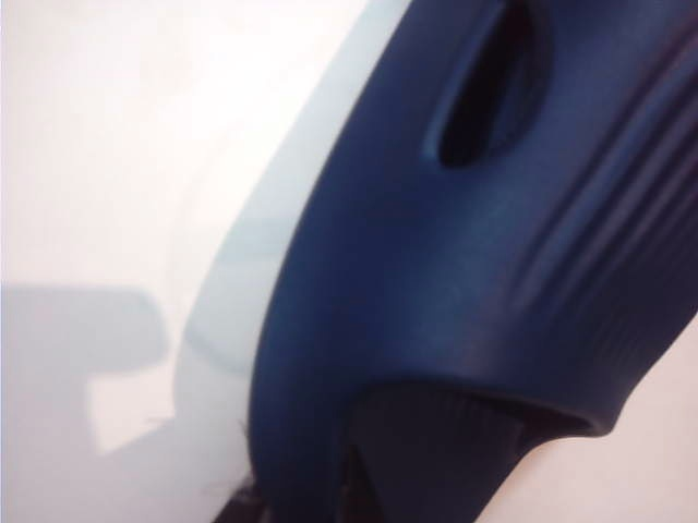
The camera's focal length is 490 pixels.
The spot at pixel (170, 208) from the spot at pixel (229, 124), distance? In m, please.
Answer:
They're about 0.036 m apart.
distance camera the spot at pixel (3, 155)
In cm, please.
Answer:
The depth is 16.3 cm.
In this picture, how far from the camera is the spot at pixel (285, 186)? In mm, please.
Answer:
Close to 177 mm.
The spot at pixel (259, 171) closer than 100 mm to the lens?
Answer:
no
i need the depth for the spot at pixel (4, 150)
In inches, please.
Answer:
6.4 in from the camera.
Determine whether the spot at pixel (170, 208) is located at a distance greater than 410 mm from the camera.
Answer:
no
